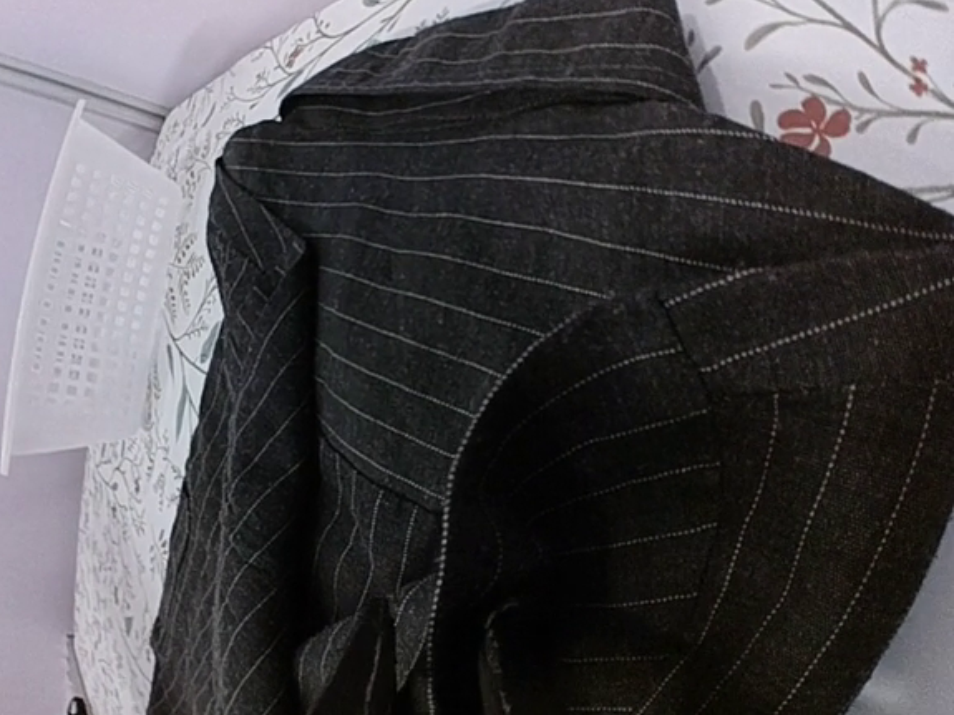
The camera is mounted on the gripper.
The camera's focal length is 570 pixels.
Going by the picture from the wrist, should the gripper shift up or shift down to point at the black cloth at pixel column 576, row 432? -> up
Is the gripper going to be short of the black cloth at pixel column 576, row 432 even after moving 4 cm in the direction it points? True or false? -> False.
Is the black cloth at pixel column 576, row 432 on the gripper's right or left side? -> right
